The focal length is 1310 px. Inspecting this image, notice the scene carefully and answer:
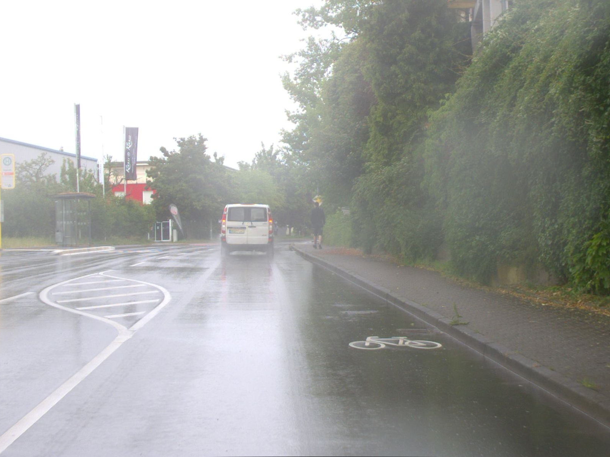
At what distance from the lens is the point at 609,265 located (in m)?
16.3

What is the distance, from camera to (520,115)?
18780mm

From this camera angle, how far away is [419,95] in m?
32.7

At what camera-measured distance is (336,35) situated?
190 ft

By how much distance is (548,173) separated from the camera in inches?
743

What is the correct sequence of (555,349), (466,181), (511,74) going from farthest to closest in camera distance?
(466,181) > (511,74) > (555,349)

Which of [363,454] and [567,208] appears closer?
[363,454]

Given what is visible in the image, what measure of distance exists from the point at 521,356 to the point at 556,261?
7.11 meters

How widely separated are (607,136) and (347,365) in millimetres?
24242

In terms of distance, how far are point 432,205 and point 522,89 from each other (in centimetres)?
1299

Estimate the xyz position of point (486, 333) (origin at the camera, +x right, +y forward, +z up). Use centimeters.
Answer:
(196, 1409, -113)

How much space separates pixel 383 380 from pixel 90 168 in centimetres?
4131

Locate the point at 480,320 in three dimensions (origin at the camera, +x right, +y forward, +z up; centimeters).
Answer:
(210, 1561, -110)

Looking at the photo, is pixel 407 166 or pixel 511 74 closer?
pixel 511 74

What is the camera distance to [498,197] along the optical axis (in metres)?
23.1

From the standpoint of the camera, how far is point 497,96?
800 inches

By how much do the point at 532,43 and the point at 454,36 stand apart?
44.8ft

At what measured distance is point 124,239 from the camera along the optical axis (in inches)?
2921

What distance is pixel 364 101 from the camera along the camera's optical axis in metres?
40.4

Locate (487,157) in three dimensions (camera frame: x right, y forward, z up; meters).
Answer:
(2.90, 20.68, 1.12)

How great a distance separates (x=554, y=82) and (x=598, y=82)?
2258mm

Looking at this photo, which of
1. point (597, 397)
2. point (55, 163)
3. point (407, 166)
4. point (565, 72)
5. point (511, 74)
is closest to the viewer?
point (597, 397)

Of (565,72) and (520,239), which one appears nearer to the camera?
(565,72)
